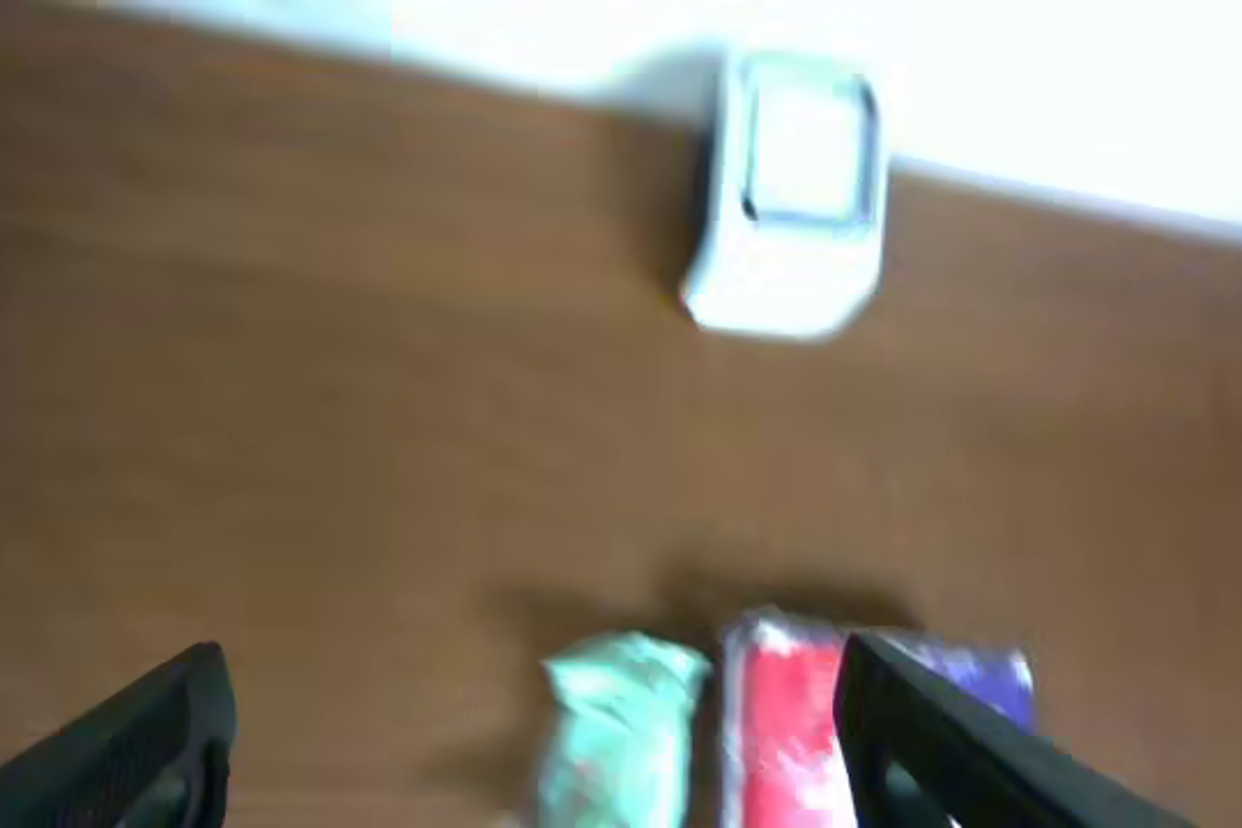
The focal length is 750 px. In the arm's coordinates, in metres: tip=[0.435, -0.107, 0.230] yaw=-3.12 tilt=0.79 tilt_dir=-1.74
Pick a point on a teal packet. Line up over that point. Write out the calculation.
Teal packet: at (626, 677)
Where the gripper would land: (434, 664)
Error right in the picture ≈ 0.071 m
Error up in the picture ≈ -0.005 m
Picture right, in the arm's axes = (cos(yaw), sin(yaw)) = (cos(-3.12), sin(-3.12)) = (-1.000, -0.022)
Picture up, in the arm's axes = (-sin(yaw), cos(yaw)) = (0.022, -1.000)
Move = error right * picture right + error up * picture up = 0.071 * (-1.000, -0.022) + (-0.005) * (0.022, -1.000) = (-0.071, 0.003) m
New position = tip + move = (0.435, -0.107) + (-0.071, 0.003) = (0.364, -0.104) m
Length of the move = sqrt((-0.071)^2 + 0.003^2) = 0.071 m
Lined up to begin with (within 0.02 m)? 0.071 >= 0.02, so no
